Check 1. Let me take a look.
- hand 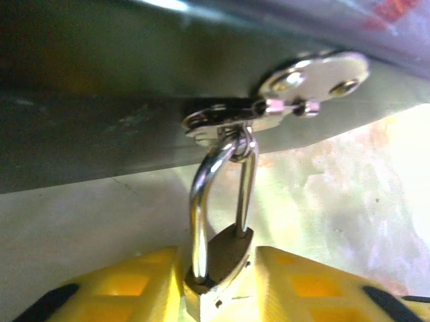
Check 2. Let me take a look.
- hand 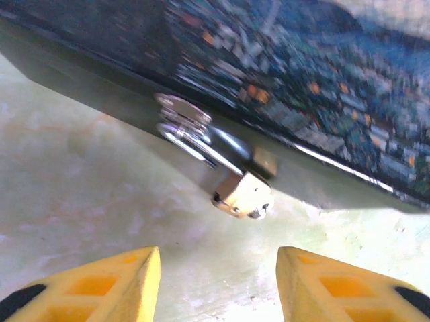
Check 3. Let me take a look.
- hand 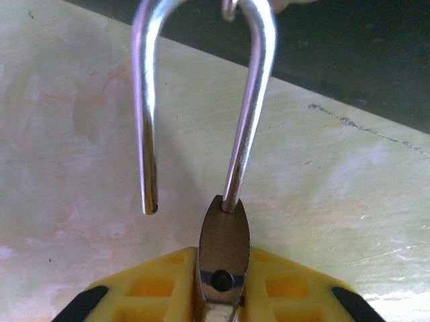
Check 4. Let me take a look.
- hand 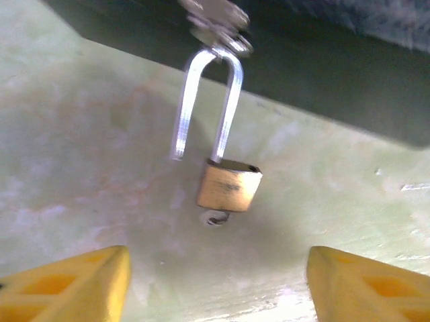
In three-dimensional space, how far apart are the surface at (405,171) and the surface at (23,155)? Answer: I get 239 mm.
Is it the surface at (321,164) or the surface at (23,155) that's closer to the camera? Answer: It looks like the surface at (321,164) is nearer.
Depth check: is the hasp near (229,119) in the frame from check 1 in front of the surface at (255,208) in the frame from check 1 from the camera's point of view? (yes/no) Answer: Yes
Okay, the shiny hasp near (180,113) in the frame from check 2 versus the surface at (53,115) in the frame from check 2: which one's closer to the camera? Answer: The shiny hasp near (180,113) in the frame from check 2 is nearer the lens.
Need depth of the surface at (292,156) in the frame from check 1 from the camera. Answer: About 160 mm from the camera.
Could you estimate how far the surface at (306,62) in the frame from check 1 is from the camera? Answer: Estimated at 46 mm.
